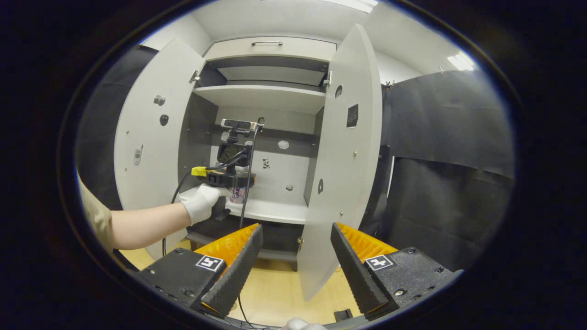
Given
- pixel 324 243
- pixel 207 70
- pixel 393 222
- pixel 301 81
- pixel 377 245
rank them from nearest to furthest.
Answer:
pixel 377 245
pixel 324 243
pixel 207 70
pixel 301 81
pixel 393 222

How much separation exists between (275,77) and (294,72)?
0.12 meters

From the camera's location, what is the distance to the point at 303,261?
37.2cm

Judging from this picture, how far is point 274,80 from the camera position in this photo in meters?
0.60

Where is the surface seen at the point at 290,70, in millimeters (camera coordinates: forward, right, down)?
(477, -16, -459)

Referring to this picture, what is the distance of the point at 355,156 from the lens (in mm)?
190

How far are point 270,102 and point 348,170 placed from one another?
0.49 meters

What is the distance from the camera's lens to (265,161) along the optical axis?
683 millimetres

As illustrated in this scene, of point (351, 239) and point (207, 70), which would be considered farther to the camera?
point (207, 70)

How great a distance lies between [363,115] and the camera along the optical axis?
0.17m

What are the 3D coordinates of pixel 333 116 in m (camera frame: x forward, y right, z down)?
(0.311, 0.089, -0.137)

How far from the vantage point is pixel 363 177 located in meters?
0.16

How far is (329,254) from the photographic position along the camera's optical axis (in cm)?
20.7

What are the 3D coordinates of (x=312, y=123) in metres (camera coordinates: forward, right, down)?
(0.668, 0.088, -0.244)

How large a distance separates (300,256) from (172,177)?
1.712ft

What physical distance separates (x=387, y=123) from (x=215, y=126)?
1.20m

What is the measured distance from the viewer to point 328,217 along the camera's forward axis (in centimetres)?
25.8

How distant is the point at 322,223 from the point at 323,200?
56mm

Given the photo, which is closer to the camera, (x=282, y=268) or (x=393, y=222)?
(x=282, y=268)

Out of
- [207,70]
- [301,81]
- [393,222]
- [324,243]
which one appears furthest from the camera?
[393,222]

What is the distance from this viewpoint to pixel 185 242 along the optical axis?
469mm

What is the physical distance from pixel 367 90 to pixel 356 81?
55mm
